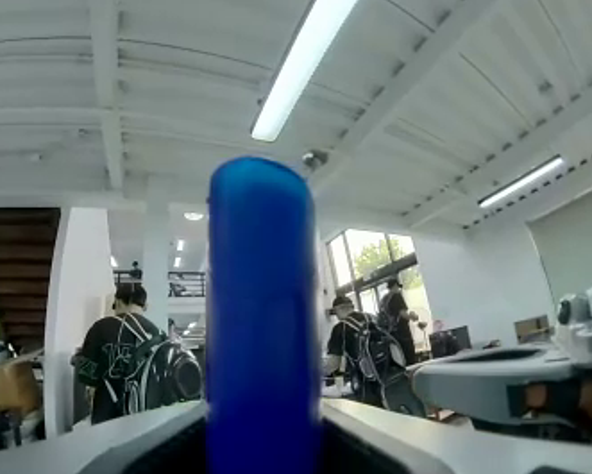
How much distance separates the camera from pixel (394,76) in m? Just the number. -> 1.81
Has pixel (42,272) got more than 6 meters of space between it and the camera? Answer yes or no. -> No
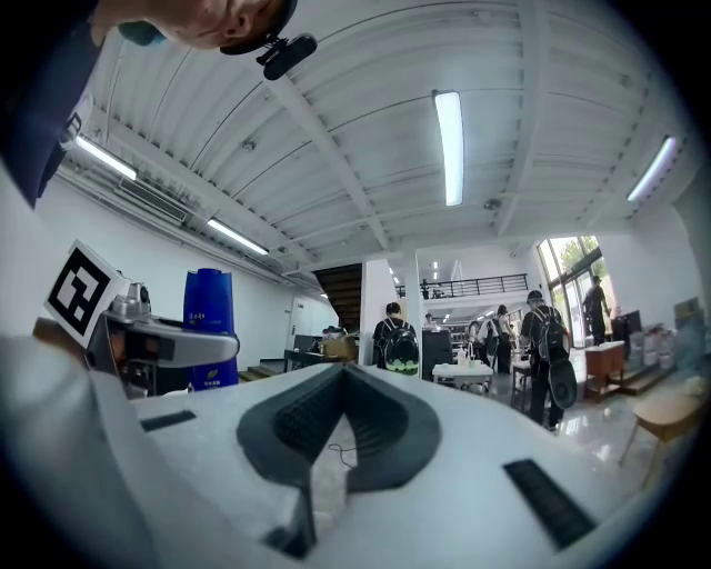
How much distance separates the camera from the bottle near (208,323) in m? Just the number. -> 0.14
Has pixel (471,205) got more than 0.85 meters of space between it and the camera? Answer yes or no. -> Yes
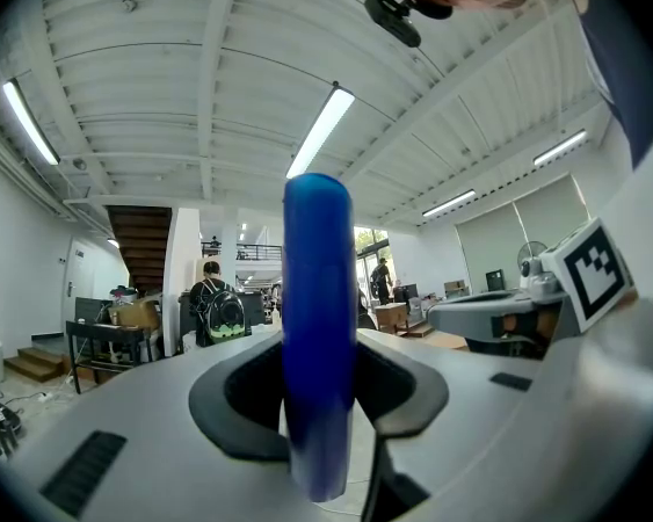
How much distance separates the camera from pixel (190,185) in m? Just the number. -> 2.02
Has pixel (443,212) got more than 2 meters of space between it and the camera? Answer yes or no. -> Yes
